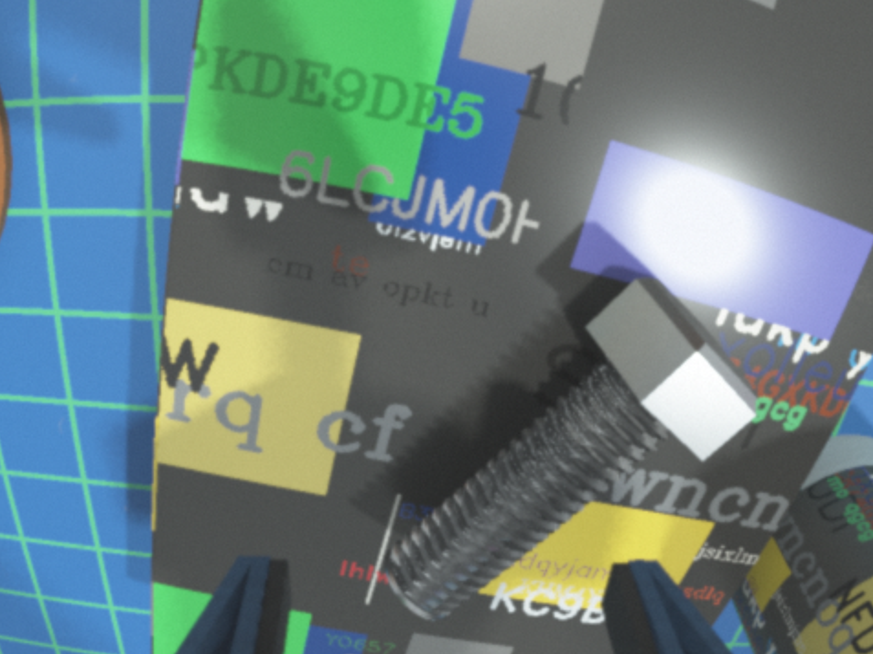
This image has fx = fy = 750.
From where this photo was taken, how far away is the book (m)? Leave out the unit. 0.138
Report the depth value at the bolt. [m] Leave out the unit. 0.133
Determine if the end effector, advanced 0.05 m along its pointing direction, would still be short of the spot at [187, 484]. yep
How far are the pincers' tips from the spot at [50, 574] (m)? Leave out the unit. 0.190
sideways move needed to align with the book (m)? right by 0.009
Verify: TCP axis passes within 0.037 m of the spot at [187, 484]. nope
